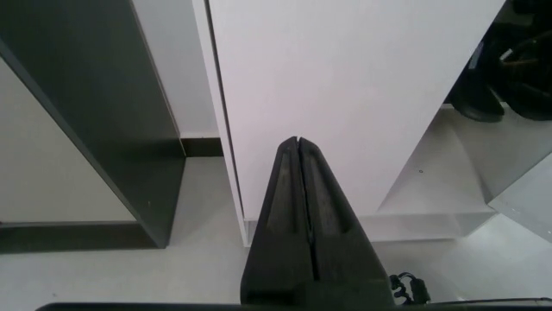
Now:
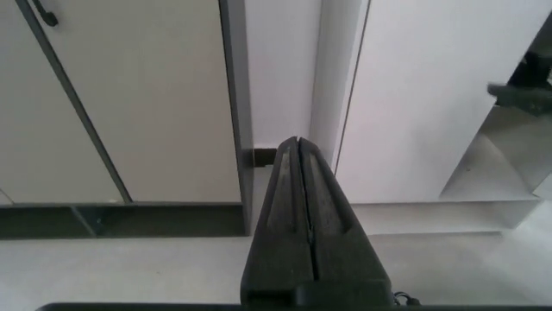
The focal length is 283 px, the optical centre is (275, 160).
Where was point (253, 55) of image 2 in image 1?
[146, 29]
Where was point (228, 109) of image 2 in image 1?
[59, 128]
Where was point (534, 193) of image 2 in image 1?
[490, 204]
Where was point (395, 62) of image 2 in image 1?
[276, 66]
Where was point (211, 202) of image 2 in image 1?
[101, 219]
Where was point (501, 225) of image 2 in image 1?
[454, 233]
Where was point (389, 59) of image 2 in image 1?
[265, 61]
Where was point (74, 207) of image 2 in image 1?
out of view
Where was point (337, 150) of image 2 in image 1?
[233, 169]
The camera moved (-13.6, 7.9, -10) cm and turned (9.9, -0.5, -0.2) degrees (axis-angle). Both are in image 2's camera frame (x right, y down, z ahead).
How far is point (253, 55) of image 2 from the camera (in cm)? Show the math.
In image 1: (146, 29)
Lens distortion: small
With the camera's turn undone = (146, 29) rotated by (-9.9, 0.5, 0.2) degrees = (157, 84)
Shift in x = 157 - 253 = -96 px
Pixels from centre = 157 - 275 = -118 px
Depth = (focal length × move right - pixels from centre × move ahead) / shift = (283 × (-13.6) - (-118) × (-10)) / (-96) = (-3848.8 - 1180) / (-96) = -5028.8 / (-96) = 52.4 cm
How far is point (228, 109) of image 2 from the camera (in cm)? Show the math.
In image 1: (59, 128)
Lens distortion: small
With the camera's turn undone = (59, 128) rotated by (-9.9, 0.5, 0.2) degrees = (64, 176)
Shift in x = 64 - 228 = -164 px
Pixels from centre = 64 - 275 = -211 px
Depth = (focal length × move right - pixels from centre × move ahead) / shift = (283 × (-13.6) - (-211) × (-10)) / (-164) = (-3848.8 - 2110) / (-164) = -5958.8 / (-164) = 36.3 cm
